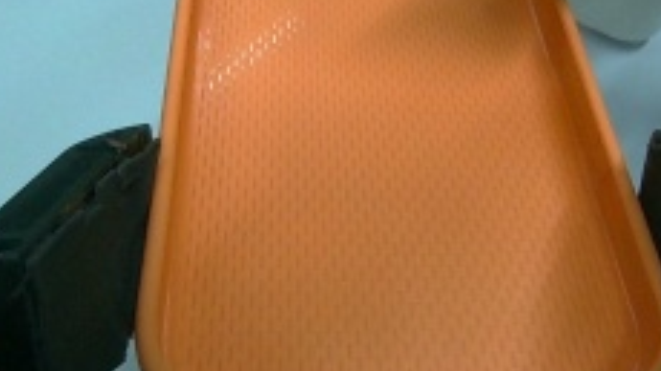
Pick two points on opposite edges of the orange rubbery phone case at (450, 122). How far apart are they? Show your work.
Real span ~ 7.1 cm
Endpoints: (165, 122), (607, 122)
Span in pixels = 607 - 165 = 442 px
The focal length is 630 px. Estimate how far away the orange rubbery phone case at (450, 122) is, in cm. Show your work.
Distance from the camera = focal length * real span / span in pixels = 630 * 7.1 / 442 = 10.1 cm
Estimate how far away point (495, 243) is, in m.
0.098
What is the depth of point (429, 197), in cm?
10.2
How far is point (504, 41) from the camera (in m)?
0.125
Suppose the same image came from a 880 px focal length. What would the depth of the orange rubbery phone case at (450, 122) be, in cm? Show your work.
Distance from the camera = focal length * real span / span in pixels = 880 * 7.1 / 442 = 14.1 cm
